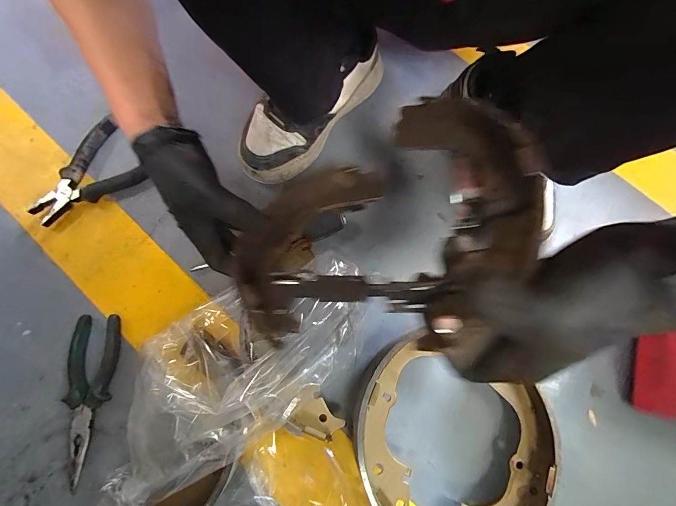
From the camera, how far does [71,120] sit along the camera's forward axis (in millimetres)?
554

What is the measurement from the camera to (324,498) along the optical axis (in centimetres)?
37.5

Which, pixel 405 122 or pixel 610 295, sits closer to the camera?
pixel 610 295

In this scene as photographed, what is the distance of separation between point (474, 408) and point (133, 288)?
1.511 feet

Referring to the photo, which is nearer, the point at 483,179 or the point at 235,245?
the point at 483,179

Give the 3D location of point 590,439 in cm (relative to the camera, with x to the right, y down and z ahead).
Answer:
(32.2, 23.9, 42.6)

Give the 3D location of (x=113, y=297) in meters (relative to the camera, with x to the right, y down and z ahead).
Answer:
(-0.284, 0.056, 0.414)

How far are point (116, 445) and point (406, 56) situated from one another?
684mm

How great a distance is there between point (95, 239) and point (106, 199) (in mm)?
58

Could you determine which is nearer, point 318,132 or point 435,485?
point 435,485

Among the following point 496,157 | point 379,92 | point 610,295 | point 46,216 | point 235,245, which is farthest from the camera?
point 379,92

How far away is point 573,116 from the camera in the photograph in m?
0.322

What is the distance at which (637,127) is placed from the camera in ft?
0.916

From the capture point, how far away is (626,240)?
191 mm

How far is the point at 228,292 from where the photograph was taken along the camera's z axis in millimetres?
397

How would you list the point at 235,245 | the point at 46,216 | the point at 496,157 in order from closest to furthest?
1. the point at 496,157
2. the point at 235,245
3. the point at 46,216

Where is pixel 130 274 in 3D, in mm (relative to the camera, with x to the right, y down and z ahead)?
(-272, 28, 431)

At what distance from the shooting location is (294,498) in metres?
0.380

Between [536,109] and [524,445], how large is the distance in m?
0.377

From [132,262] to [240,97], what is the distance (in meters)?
0.303

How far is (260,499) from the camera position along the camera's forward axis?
1.187ft

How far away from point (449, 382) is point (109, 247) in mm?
488

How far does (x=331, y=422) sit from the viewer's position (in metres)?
0.381
